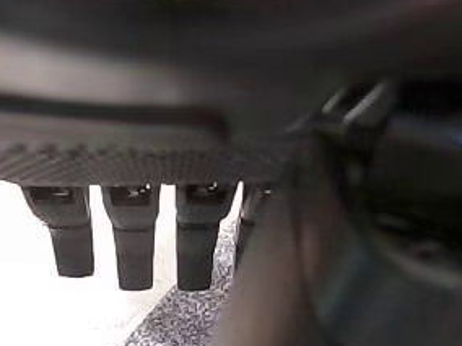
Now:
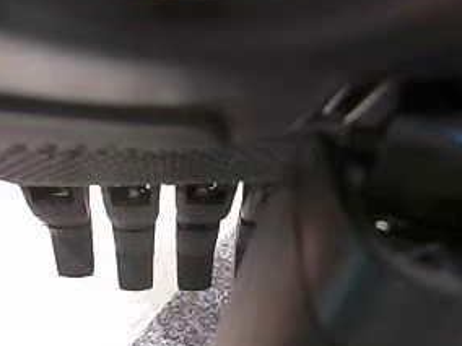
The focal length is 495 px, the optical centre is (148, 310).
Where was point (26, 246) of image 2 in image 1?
[8, 254]
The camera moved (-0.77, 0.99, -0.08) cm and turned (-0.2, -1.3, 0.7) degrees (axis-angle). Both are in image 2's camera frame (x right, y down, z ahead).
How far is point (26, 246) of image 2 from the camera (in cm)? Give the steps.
Match in image 1: (8, 254)
Lens distortion: small
Corrected for the turn = (8, 254) rotated by (0.2, 1.3, -0.7) degrees = (19, 254)
Disparity in y = 254 − 246 = 8 px, too small to triangulate
Depth by eye ≈ 55.8 cm
